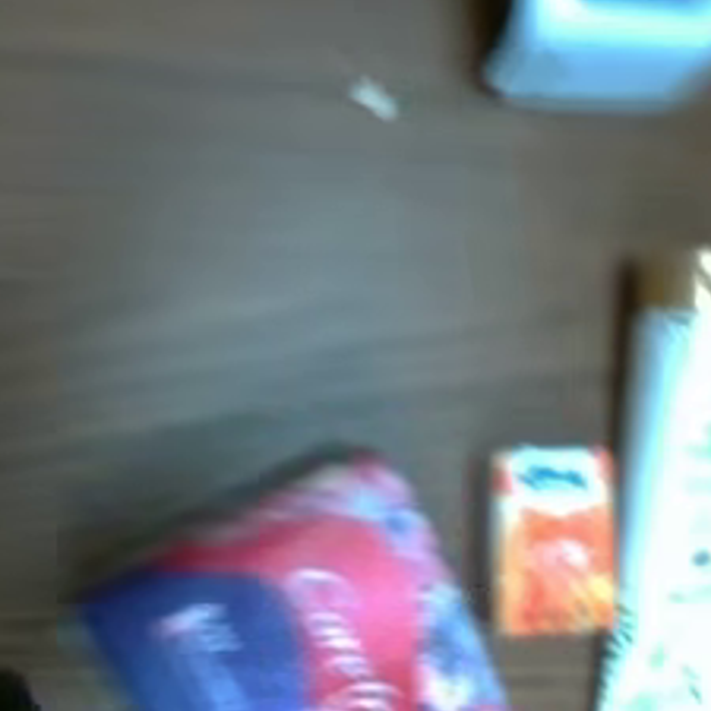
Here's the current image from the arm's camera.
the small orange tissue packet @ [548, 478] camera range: 419 mm
